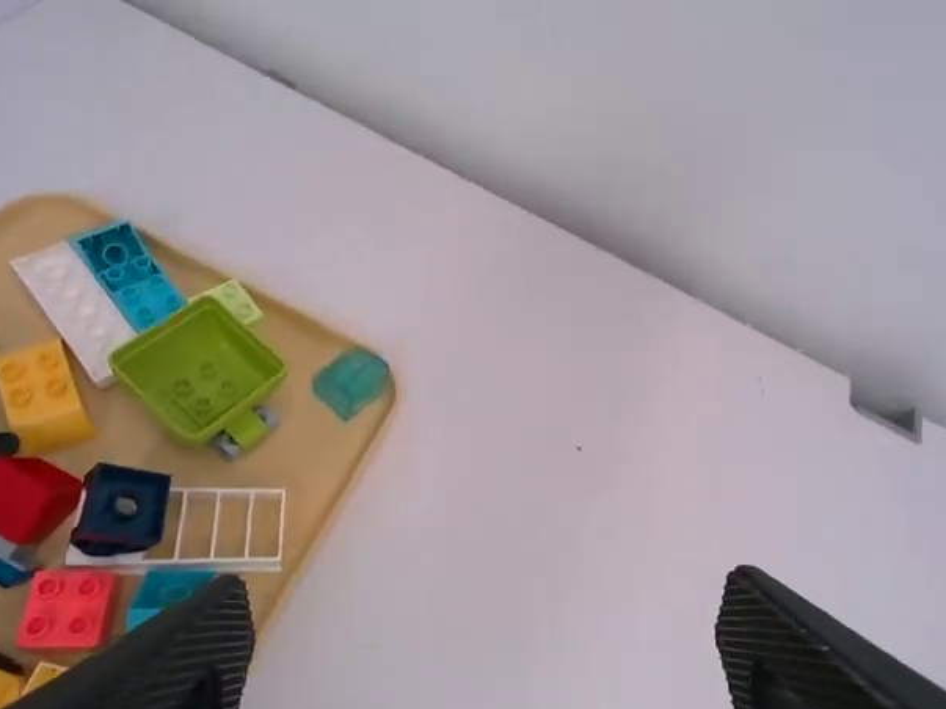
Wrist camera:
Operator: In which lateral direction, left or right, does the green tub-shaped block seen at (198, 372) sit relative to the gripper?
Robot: left
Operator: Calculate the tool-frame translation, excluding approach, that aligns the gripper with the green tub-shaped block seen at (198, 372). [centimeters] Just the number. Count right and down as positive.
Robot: (-15.8, 7.0)
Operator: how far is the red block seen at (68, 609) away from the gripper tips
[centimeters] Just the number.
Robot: 26.5
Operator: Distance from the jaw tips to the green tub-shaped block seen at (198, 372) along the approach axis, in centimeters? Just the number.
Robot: 23.4
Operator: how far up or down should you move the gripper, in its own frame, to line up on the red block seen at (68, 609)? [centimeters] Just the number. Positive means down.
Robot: 13.7
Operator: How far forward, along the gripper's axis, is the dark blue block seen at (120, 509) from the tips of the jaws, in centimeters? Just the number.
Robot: 14.9
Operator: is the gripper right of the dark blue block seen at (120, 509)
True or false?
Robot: true
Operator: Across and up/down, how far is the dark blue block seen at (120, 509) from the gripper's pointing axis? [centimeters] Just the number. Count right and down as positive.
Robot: (-16.3, 9.7)
